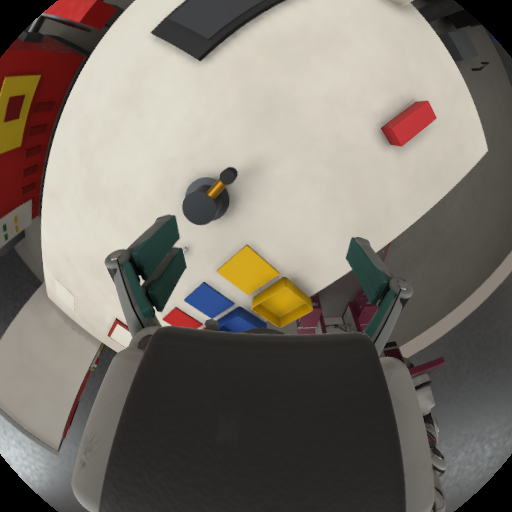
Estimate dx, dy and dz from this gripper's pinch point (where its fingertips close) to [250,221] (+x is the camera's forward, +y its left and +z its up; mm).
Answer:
(302, 18, 70)

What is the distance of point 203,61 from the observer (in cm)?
23.5

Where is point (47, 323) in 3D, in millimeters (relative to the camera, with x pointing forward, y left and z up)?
(713, 1414, -458)

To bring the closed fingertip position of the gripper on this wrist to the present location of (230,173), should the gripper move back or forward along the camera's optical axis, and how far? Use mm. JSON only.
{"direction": "forward", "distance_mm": 159}

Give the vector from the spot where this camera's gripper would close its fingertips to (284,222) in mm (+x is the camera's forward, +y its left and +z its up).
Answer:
(299, -58, 67)

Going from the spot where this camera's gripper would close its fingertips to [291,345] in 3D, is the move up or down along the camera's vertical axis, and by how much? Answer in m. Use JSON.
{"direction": "down", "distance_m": 0.019}

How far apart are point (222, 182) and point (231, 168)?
3.1cm

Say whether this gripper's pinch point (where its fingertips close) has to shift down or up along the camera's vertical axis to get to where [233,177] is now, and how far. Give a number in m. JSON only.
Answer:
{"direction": "up", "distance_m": 0.118}

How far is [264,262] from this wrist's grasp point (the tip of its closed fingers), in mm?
355

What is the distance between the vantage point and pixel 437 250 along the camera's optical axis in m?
1.25

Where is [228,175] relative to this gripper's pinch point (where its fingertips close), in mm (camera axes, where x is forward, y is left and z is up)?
(161, 50, 121)

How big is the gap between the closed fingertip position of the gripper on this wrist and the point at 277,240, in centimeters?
33.0

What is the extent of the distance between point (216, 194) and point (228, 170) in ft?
0.21

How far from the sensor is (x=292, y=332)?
1.91 meters

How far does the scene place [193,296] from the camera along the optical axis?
22.56 inches

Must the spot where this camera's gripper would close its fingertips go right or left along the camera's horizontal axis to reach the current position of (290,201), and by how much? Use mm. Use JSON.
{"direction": "right", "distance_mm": 68}

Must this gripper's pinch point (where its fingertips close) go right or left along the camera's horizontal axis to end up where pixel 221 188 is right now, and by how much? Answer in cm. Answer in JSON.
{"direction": "left", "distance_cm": 6.8}

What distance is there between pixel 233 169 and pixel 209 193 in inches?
2.56

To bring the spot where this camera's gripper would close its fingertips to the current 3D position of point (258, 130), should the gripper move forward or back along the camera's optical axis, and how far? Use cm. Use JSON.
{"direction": "forward", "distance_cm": 19.0}

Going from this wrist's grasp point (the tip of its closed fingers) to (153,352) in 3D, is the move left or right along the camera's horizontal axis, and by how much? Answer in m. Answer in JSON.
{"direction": "left", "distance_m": 0.019}
